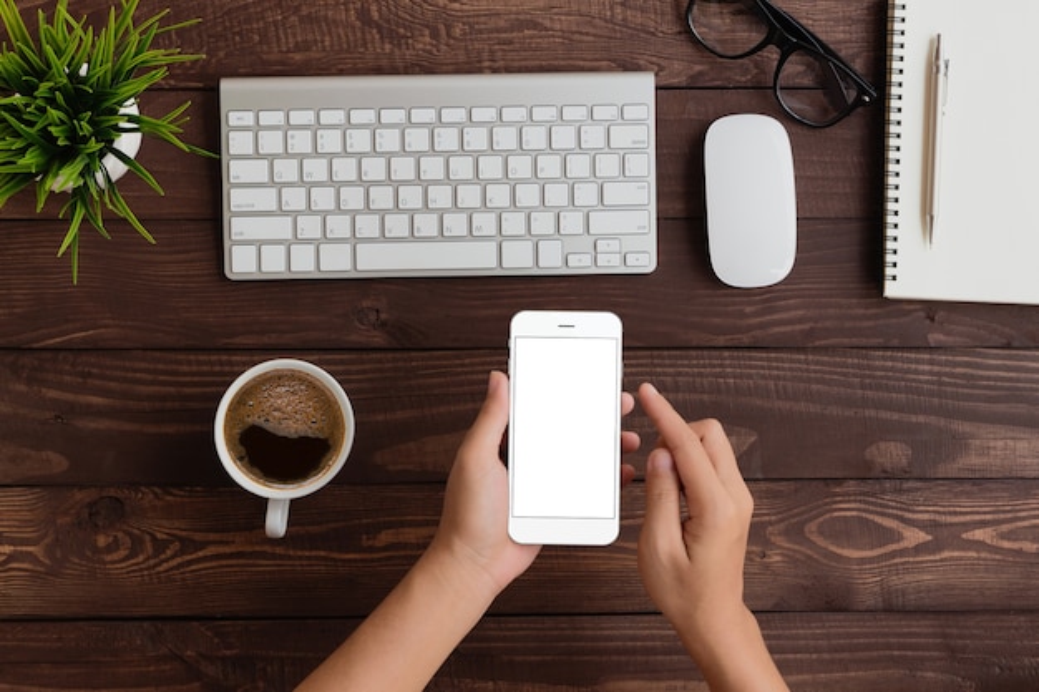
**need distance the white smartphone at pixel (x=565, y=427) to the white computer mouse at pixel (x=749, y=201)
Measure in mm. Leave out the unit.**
197

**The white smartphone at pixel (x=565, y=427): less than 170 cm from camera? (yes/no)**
Yes

